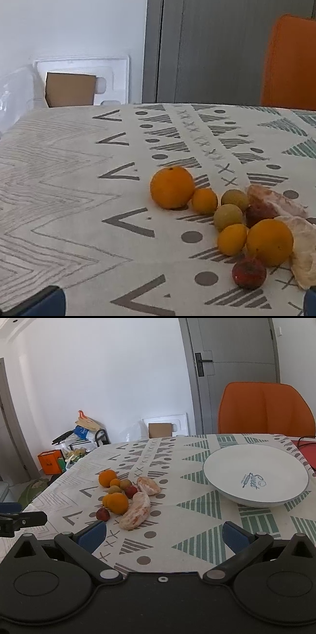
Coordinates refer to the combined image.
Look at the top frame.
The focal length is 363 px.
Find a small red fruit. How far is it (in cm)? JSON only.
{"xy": [249, 272], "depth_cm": 26.5}
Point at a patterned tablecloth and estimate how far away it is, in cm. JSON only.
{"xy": [74, 219], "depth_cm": 31.4}
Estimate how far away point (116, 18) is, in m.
1.521
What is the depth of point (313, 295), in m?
0.127
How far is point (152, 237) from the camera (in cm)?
30.9
